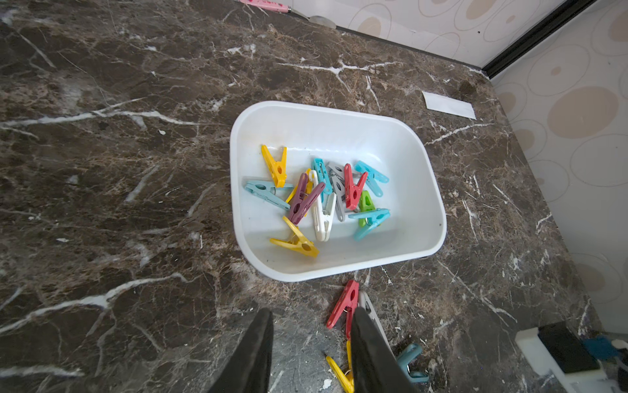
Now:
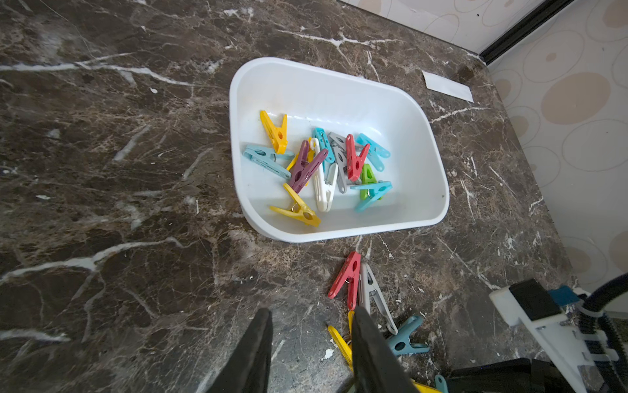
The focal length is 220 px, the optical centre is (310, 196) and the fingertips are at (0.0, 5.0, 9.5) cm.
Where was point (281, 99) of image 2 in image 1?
[280, 134]
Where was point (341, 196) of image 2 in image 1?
[340, 224]
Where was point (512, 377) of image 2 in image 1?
out of view
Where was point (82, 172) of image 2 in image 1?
[97, 214]
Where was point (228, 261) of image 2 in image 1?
[230, 293]
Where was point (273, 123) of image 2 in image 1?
[273, 157]
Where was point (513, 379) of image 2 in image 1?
out of view
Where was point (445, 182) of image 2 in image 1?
[442, 209]
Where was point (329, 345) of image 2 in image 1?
[327, 375]
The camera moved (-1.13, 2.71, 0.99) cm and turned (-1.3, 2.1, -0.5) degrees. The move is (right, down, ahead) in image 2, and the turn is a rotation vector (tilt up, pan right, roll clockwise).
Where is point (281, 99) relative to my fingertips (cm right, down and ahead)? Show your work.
Match in image 1: (280, 134)
Lens distortion: small, but non-square pixels can throw off triangulation
Depth ≈ 25.0 cm
Right of the camera ≈ -3.4 cm
Down from the camera ≈ -10.3 cm
From the fingertips = (right, down, depth) - fingertips = (-3.4, -10.3, 25.0) - (0.0, 5.0, 9.5) = (-3.4, -15.3, 15.5) cm
Is that point where the fingertips would close? no
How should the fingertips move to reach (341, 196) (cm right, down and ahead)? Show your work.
Match in image 1: (340, 224)
Lens distortion: small, but non-square pixels can throw off triangulation
Depth ≈ 27.2 cm
Right of the camera = (x - centre x) × depth / focal length = (341 - 310) × 27.2 / 220 = 3.8 cm
Down from the camera = (y - centre y) × depth / focal length = (196 - 196) × 27.2 / 220 = 0.0 cm
From the fingertips = (right, down, depth) - fingertips = (3.8, 0.0, 27.2) - (0.0, 5.0, 9.5) = (3.8, -5.0, 17.7) cm
Is that point where the fingertips would close? no
